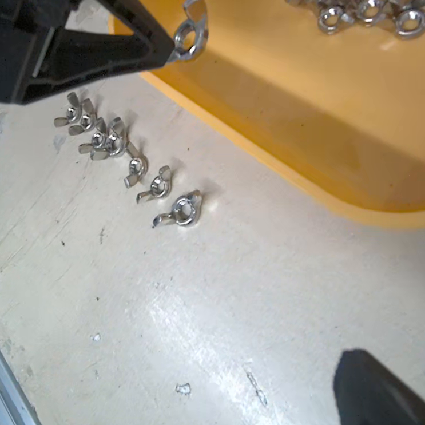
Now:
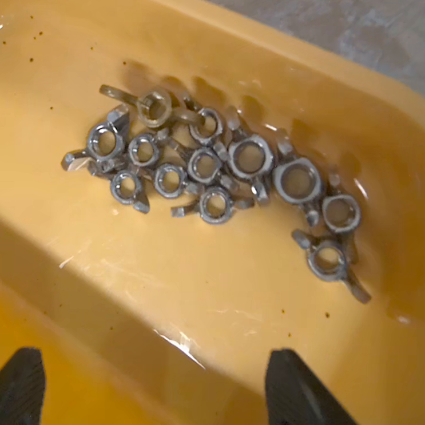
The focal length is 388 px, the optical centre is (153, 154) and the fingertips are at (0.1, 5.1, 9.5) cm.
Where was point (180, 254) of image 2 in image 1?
[373, 65]
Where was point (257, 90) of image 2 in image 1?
out of view
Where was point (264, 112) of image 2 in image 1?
out of view
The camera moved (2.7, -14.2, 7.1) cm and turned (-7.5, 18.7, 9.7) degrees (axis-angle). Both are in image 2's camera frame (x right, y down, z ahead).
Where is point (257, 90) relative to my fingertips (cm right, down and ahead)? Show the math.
Same point in image 1: out of view, so can't triangulate
Depth ~ 16.2 cm
Right of the camera ~ 4.3 cm
Down from the camera ~ -2.5 cm
Offset = (right, down, depth) - fingertips = (4.3, -2.5, 16.2) - (0.1, 5.1, 9.5) = (4.2, -7.6, 6.7) cm
Would the fingertips close on that exact spot? no
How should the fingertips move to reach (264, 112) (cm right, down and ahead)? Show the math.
Same point in image 1: out of view, so can't triangulate
Depth ~ 16.9 cm
Right of the camera = (x - centre x) * depth / focal length = (264 - 153) * 16.9 / 388 = 4.8 cm
Down from the camera = (y - centre y) * depth / focal length = (112 - 154) * 16.9 / 388 = -1.8 cm
Offset = (right, down, depth) - fingertips = (4.8, -1.8, 16.9) - (0.1, 5.1, 9.5) = (4.7, -6.9, 7.4) cm
Would the fingertips close on that exact spot? no
